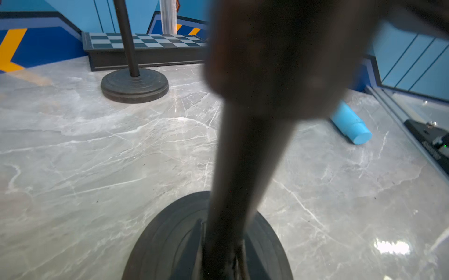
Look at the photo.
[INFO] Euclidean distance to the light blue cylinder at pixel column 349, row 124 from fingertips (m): 0.272
